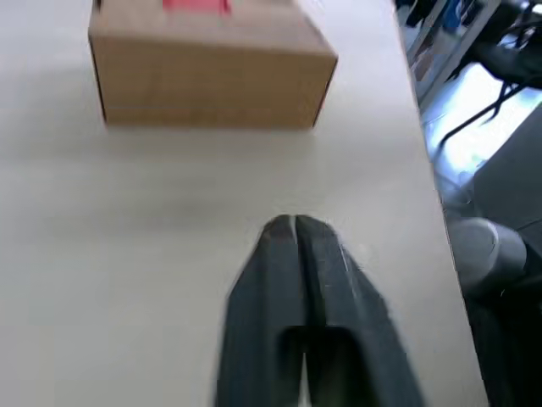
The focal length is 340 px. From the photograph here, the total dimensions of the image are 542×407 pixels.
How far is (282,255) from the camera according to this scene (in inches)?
2.72

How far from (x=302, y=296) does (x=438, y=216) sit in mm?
159

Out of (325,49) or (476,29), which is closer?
(325,49)

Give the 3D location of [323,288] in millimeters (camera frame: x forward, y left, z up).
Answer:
(61, -10, -15)

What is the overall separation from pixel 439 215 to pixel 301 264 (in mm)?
155

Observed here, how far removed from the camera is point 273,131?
0.676ft

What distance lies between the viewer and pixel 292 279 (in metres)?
0.064

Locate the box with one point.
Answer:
(207,77)

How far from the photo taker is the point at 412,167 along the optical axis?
21.4 centimetres

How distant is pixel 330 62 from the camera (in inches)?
7.97

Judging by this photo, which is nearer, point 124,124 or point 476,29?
point 124,124

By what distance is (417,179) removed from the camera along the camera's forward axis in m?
0.208

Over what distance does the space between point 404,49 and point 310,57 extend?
200 mm

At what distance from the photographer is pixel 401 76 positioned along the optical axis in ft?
0.970

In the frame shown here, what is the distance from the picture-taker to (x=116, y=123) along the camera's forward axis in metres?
0.184

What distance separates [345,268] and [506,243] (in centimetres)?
39.7

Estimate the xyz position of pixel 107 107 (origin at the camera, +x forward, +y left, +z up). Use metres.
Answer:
(0.184, 0.090, 0.054)
